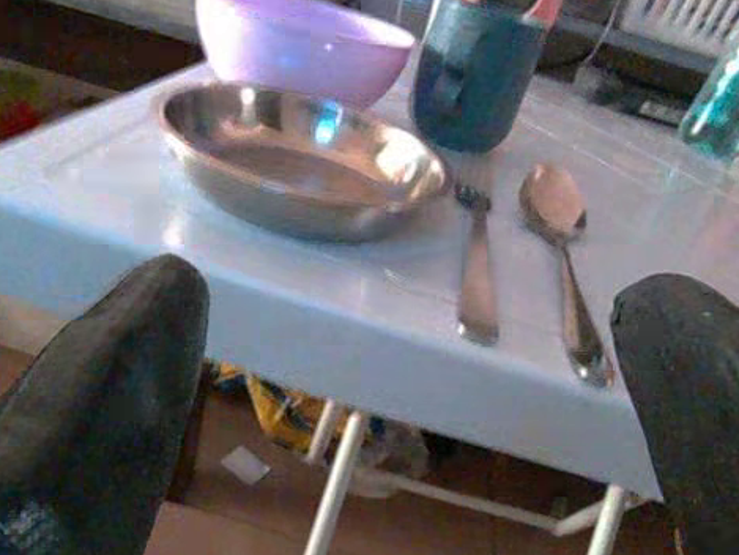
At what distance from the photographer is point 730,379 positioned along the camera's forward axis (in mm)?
71

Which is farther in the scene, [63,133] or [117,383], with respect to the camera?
[63,133]

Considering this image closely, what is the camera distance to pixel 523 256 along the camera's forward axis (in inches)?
12.26

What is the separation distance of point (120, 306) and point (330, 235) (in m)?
0.183

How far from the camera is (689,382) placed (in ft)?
0.261

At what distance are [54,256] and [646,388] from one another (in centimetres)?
20.4

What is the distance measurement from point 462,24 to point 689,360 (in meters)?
0.347

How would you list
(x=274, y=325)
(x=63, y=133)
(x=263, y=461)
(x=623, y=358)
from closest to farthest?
1. (x=623, y=358)
2. (x=274, y=325)
3. (x=63, y=133)
4. (x=263, y=461)

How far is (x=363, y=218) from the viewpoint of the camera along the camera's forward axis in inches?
10.03

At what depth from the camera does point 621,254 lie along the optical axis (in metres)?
0.348

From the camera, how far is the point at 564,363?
0.771 feet

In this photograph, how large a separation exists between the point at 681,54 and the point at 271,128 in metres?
0.717

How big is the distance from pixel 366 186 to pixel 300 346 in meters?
0.114

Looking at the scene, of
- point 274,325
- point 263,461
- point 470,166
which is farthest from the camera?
point 263,461

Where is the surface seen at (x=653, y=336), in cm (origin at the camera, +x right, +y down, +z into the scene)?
(4.0, 0.8, 9.0)

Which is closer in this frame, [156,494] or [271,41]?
[156,494]

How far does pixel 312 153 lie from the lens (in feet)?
1.091

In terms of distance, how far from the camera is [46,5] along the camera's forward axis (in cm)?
60.8

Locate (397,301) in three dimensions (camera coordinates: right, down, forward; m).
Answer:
(0.011, 0.009, 0.237)

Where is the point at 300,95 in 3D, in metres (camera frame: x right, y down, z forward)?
(-0.037, -0.098, 0.340)

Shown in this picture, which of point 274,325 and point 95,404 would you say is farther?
point 274,325

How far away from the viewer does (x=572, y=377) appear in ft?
0.749

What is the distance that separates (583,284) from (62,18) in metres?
0.570
